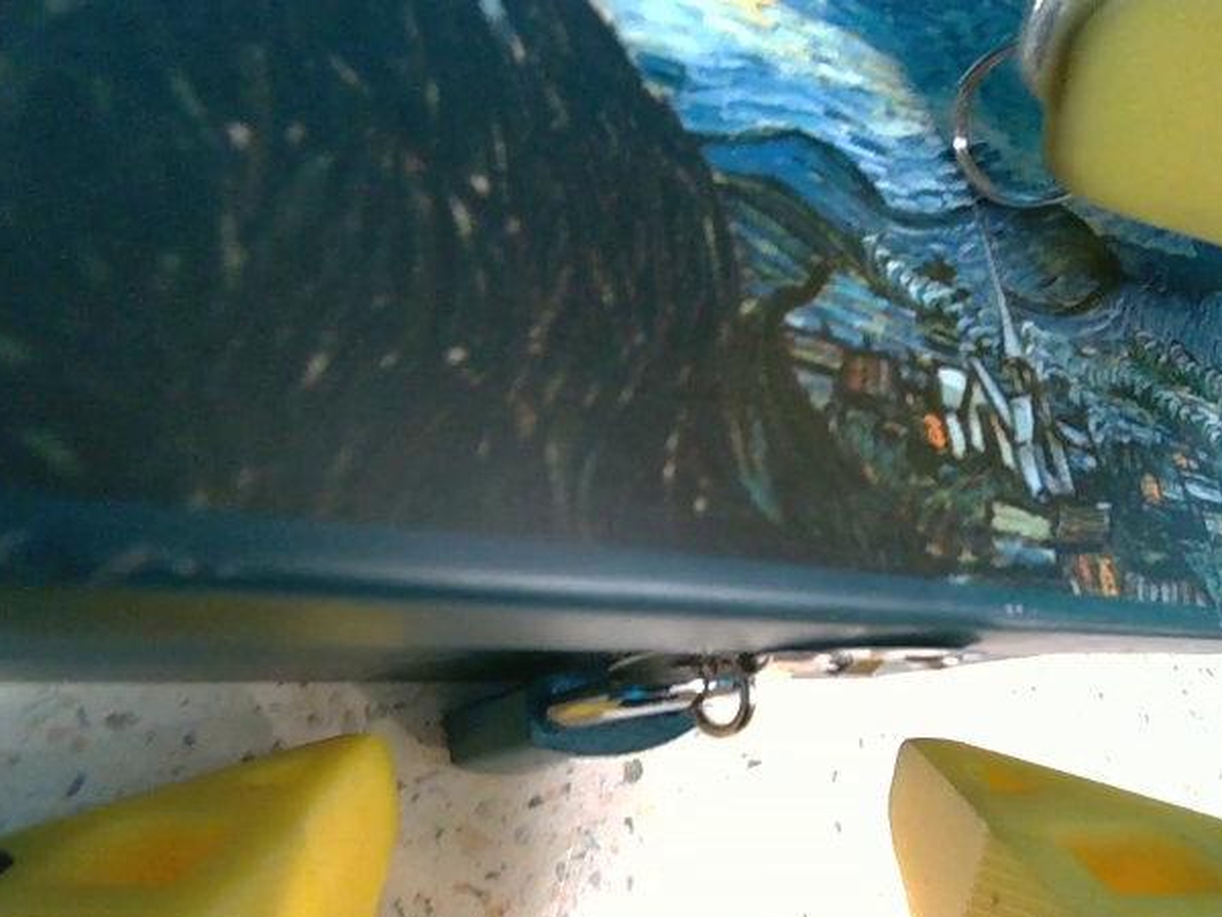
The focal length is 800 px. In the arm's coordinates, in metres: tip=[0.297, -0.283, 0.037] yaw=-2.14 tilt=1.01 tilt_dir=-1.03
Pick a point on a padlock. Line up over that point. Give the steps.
Padlock: at (591, 710)
Going straight down, the gripper lands at: (536, 784)
Gap right in the picture: about -0.012 m (measured parallel to the ground, though from here the point appears right of the landing spot)
Gap up in the picture: about 0.007 m
Picture right, in the arm's axes = (cos(yaw), sin(yaw)) = (cos(-2.14), sin(-2.14)) = (-0.539, -0.842)
Picture up, in the arm's axes = (-sin(yaw), cos(yaw)) = (0.842, -0.539)
Move = gap right * picture right + gap up * picture up = -0.012 * (-0.539, -0.842) + 0.007 * (0.842, -0.539) = (0.012, 0.006) m
New position = tip + move = (0.297, -0.283) + (0.012, 0.006) = (0.309, -0.277) m
Length of the move = sqrt(0.012^2 + 0.006^2) = 0.013 m
Lined up to begin with (within 0.02 m)? 0.013 < 0.02, so yes
